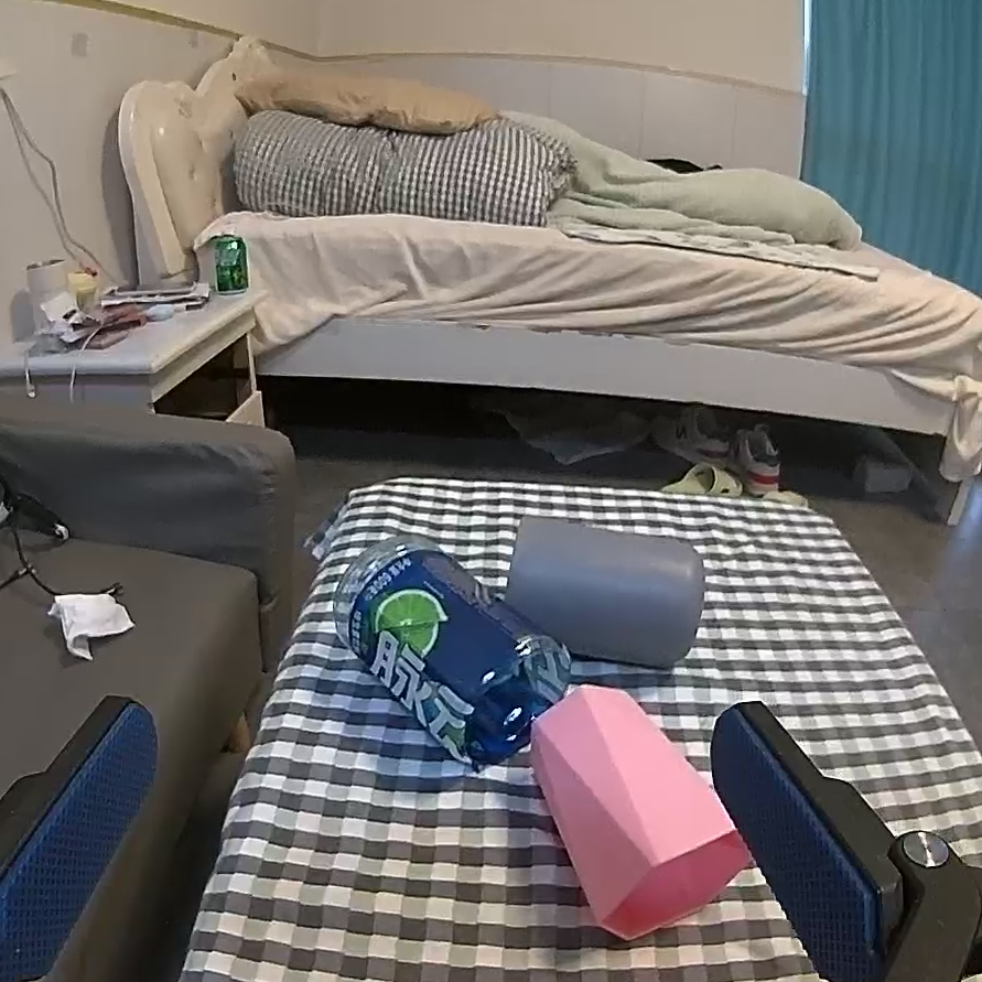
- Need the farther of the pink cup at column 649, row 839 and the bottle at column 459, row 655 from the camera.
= bottle
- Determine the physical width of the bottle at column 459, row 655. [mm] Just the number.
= 65
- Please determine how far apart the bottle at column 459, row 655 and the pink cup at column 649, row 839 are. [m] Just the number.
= 0.114
